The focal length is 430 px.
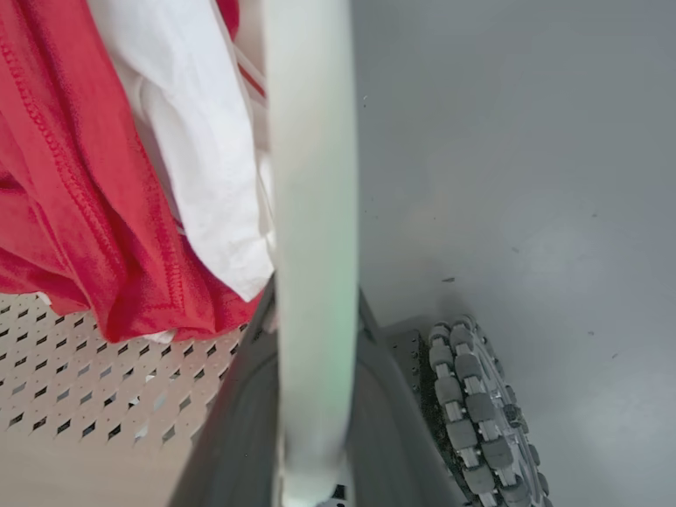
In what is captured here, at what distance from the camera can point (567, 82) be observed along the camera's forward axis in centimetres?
20.7

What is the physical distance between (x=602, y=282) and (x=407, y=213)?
0.116 metres

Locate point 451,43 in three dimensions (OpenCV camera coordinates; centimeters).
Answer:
(5.3, -9.9, 20.6)

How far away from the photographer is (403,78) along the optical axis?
215mm

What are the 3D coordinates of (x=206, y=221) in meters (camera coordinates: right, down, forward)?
(-0.056, -0.014, 0.180)

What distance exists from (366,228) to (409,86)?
8.1cm

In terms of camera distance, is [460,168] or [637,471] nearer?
[460,168]

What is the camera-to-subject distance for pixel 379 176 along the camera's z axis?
9.44 inches

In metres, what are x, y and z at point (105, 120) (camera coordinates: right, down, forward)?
(-0.088, -0.050, 0.155)

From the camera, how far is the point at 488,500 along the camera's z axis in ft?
0.727

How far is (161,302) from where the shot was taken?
196 millimetres

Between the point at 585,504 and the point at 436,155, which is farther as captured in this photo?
the point at 585,504

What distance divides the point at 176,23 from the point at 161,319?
0.127 meters

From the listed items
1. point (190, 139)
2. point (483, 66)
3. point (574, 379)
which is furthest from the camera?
point (574, 379)

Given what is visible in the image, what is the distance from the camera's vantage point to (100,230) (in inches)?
6.80

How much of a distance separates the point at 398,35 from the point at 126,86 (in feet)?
0.414

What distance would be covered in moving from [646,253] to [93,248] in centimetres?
27.5

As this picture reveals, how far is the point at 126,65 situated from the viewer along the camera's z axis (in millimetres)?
155

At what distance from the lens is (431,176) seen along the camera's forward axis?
23.6 cm

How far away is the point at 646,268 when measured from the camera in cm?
24.3

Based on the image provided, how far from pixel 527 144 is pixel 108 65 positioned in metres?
0.192

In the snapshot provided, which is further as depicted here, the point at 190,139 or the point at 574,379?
the point at 574,379

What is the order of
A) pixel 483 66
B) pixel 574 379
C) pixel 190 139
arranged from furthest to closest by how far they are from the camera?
pixel 574 379 > pixel 483 66 > pixel 190 139
